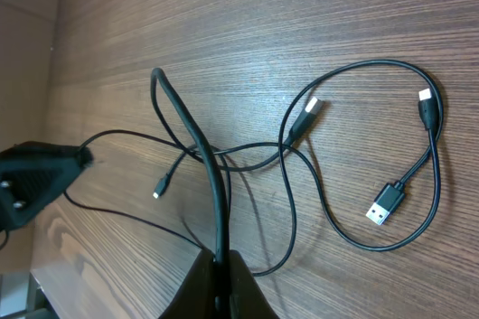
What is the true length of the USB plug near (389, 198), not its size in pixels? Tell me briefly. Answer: The longest side of the USB plug near (389, 198) is approximately 0.034m.
